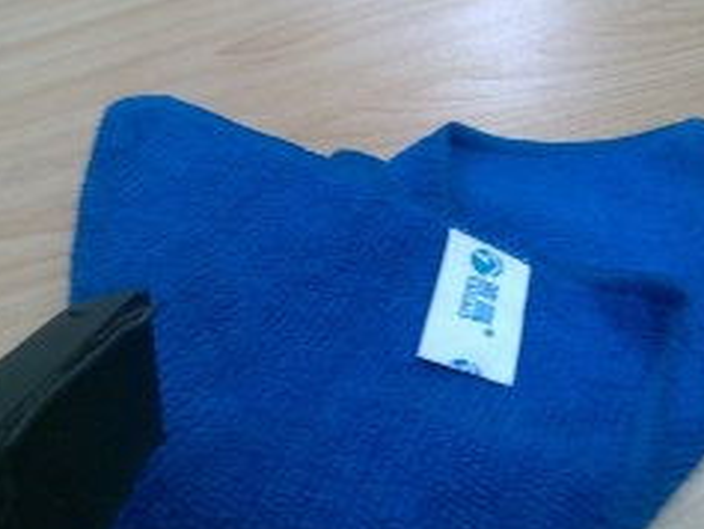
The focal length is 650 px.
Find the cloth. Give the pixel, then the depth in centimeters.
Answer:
(438, 381), 14.4 centimeters

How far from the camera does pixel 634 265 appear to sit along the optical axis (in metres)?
0.167

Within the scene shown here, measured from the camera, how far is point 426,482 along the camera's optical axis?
12.1cm

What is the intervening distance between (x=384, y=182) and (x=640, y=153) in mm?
79

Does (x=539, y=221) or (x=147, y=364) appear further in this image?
(x=539, y=221)

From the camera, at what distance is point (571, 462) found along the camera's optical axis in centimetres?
12.8

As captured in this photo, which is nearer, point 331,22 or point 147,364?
point 147,364

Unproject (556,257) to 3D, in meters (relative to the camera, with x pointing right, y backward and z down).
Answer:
(0.054, -0.170, -0.002)

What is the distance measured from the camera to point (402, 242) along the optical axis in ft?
0.555

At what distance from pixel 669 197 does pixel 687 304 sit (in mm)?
38

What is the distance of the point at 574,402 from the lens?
0.144 metres

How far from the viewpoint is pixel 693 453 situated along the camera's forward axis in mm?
131

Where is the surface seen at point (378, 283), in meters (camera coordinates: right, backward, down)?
(0.007, -0.163, 0.005)

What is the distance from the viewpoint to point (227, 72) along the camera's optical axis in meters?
0.233

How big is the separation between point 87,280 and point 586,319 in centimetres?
12.6

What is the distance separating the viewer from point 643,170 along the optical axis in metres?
0.189

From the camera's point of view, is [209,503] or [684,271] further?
[684,271]
